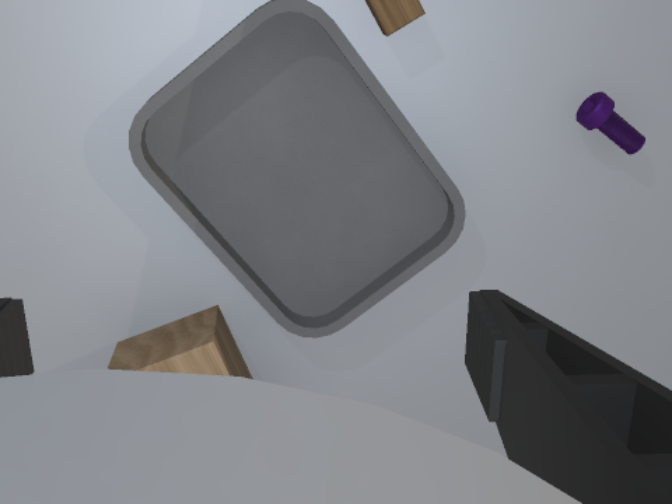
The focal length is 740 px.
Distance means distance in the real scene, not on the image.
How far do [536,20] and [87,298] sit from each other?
0.225 m

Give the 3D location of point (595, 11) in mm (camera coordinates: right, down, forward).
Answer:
(107, -99, 303)

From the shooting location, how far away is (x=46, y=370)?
335 mm

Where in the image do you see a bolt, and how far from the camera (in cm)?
[609, 122], 30.8 cm

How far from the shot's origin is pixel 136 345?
1.056 ft

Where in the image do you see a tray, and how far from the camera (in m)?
(297, 170), 0.311 m

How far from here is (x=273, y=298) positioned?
0.323m

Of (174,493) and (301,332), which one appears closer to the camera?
(174,493)

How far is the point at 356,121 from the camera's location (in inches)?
12.04

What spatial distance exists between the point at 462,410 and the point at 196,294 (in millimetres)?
143

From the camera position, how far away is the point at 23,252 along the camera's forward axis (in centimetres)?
31.5

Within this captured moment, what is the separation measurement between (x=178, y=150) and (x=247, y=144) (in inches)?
1.11

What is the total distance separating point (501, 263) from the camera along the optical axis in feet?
1.111

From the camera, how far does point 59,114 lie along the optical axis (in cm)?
29.6

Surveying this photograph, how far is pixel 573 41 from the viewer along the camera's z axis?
0.306 m

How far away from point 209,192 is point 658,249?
20.8 cm

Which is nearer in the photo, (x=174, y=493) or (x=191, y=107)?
(x=174, y=493)

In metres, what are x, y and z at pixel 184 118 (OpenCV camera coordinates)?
(-0.062, -0.054, 0.299)

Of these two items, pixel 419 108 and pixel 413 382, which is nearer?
pixel 419 108
